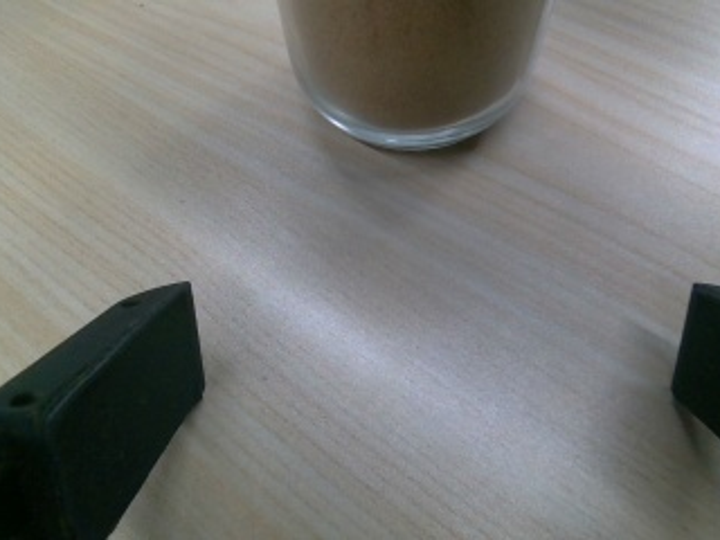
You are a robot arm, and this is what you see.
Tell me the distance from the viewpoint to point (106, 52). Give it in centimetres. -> 12.7cm
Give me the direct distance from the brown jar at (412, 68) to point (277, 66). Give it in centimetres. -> 5.1cm
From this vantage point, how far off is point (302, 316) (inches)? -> 3.6in
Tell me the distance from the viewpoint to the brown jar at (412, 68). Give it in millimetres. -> 83mm
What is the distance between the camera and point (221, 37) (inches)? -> 5.0in
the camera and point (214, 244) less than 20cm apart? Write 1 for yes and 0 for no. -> 1
